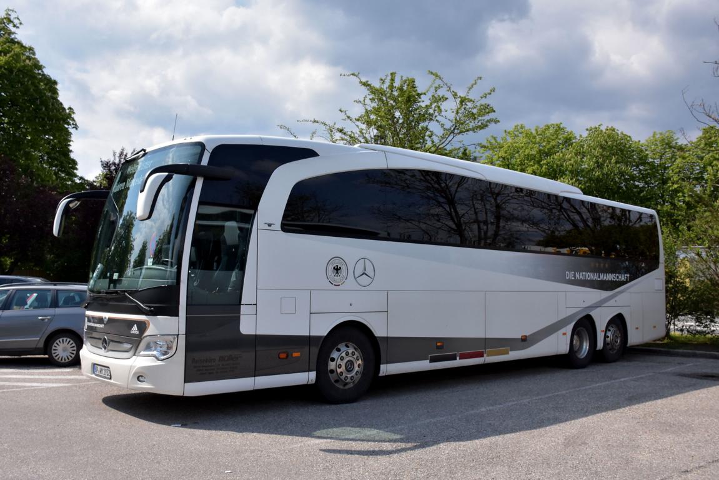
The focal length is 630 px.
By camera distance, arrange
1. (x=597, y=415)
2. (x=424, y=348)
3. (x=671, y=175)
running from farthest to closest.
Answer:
(x=671, y=175)
(x=424, y=348)
(x=597, y=415)

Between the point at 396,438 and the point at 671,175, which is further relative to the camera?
the point at 671,175

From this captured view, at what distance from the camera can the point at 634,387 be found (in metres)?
10.4

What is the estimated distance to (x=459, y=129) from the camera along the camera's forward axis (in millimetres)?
23984

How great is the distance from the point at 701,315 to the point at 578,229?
7370mm

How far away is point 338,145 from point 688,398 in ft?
21.1

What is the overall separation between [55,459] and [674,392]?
8850 mm

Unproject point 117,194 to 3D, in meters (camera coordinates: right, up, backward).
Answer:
(-3.34, 0.63, -8.72)

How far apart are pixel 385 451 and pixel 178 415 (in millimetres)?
3007

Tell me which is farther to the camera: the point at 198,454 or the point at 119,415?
the point at 119,415

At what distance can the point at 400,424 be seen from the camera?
752 cm

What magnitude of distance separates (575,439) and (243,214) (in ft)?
15.2

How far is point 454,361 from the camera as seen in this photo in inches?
406

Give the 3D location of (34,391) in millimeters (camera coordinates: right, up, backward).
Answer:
(-4875, -2273, -9477)

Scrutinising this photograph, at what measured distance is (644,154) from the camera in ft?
155

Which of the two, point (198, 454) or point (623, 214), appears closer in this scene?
point (198, 454)

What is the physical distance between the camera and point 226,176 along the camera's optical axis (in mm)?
7758

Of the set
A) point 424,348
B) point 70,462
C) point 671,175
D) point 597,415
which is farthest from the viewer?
point 671,175

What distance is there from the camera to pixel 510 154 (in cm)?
5341

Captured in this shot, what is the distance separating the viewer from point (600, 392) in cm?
991

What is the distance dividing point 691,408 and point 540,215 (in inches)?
187

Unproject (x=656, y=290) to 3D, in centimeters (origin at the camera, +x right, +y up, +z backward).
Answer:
(747, -128, -1586)

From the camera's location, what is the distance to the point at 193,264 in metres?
7.47
